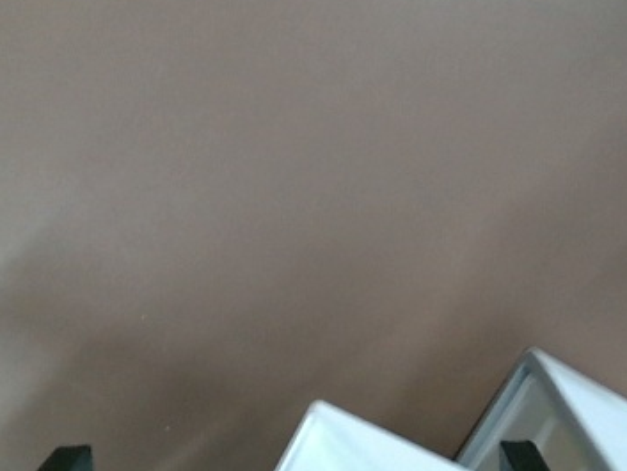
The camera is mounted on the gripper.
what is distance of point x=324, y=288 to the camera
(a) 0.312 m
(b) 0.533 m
(b)
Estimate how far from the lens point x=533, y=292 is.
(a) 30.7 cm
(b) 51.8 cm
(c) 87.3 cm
(b)
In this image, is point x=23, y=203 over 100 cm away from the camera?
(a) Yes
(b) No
(b)
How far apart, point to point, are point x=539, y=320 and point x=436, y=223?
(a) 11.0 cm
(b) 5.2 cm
(a)
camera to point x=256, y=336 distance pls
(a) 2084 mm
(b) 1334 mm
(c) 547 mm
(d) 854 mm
(c)
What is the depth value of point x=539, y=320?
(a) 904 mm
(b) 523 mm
(b)
